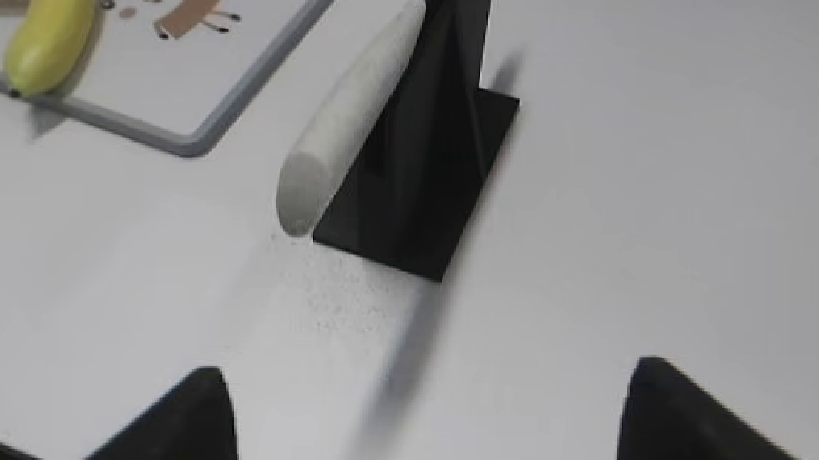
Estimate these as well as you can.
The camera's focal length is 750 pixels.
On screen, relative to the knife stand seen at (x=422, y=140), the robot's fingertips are lower.
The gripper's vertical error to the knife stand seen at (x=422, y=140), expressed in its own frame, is 3 centimetres down.
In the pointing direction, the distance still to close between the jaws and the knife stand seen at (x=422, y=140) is 28 centimetres.
